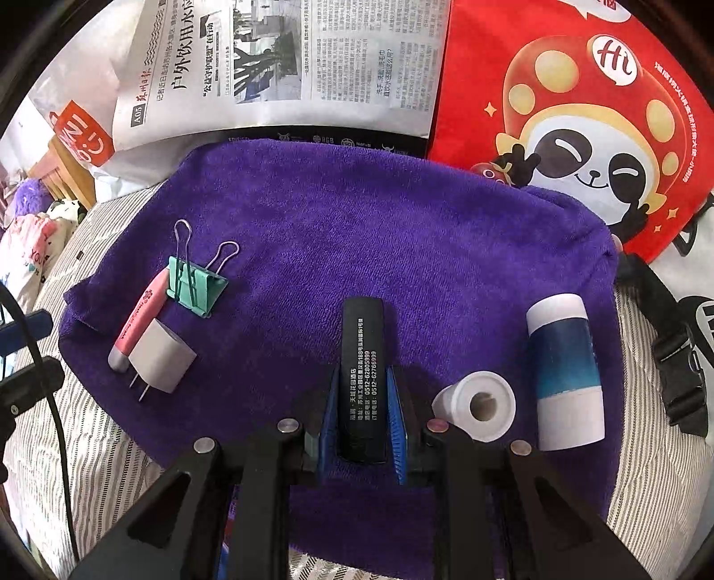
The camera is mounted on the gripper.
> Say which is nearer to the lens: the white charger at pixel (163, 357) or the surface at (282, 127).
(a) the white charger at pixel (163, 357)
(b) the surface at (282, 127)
(a)
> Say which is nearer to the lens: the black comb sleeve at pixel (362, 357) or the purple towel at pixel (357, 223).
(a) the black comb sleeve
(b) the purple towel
(a)
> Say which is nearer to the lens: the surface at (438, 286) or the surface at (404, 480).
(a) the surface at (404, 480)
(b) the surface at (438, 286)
(a)
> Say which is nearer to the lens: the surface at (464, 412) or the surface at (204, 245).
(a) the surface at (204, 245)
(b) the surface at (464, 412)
(b)
